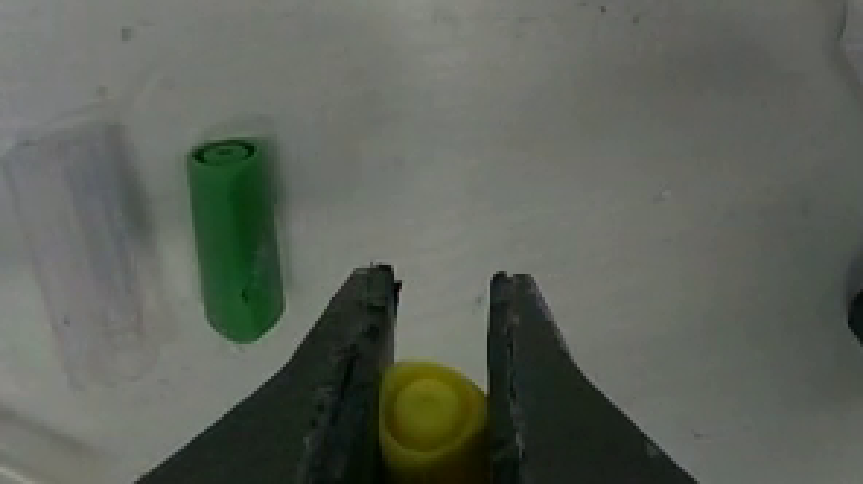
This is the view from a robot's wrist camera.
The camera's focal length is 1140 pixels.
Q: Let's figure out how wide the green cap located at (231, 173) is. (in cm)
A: 1.2
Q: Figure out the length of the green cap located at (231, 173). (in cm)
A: 3.4
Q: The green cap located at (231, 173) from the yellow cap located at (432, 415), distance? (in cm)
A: 6.9
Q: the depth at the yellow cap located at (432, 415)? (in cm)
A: 11.8
